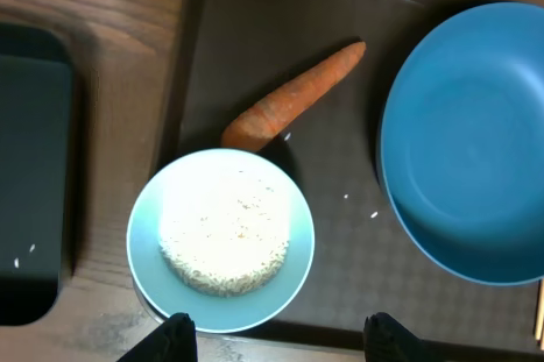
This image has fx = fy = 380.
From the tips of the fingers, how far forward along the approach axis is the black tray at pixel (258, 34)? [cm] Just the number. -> 24.0
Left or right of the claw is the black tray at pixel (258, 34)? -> left
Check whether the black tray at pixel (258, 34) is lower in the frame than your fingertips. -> no
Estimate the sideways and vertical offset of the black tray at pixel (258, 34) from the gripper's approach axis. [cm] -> 1.5 left and 5.9 up
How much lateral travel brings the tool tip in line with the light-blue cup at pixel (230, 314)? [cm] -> 3.2 left
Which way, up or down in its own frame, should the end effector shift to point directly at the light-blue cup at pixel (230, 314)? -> down
